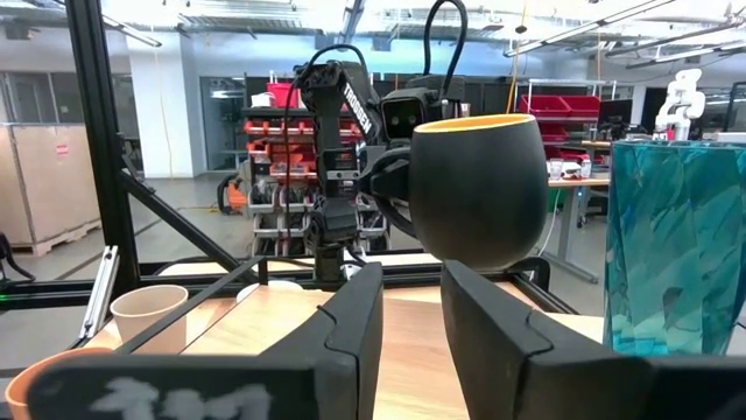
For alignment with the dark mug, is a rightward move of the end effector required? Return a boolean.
True
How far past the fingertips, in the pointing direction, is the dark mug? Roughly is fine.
Measured along the approach axis, the fingertips are short of the dark mug by 14 centimetres.
